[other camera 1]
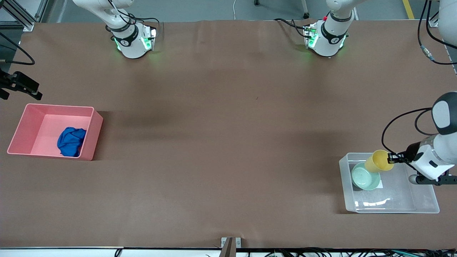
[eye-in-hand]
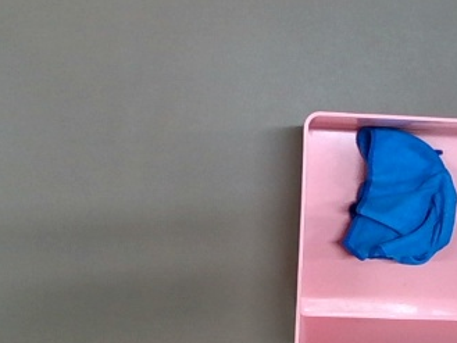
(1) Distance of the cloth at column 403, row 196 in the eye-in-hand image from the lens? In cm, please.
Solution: 58.1
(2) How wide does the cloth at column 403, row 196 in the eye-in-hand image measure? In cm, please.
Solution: 10.8
